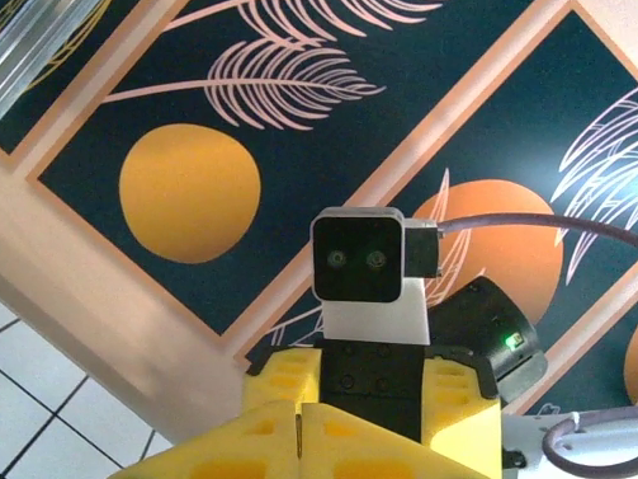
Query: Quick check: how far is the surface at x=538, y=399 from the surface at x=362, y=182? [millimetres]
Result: around 401 mm
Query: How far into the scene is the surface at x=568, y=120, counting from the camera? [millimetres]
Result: around 666 mm
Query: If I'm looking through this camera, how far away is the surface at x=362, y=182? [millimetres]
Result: around 652 mm
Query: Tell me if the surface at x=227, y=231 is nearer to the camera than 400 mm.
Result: no
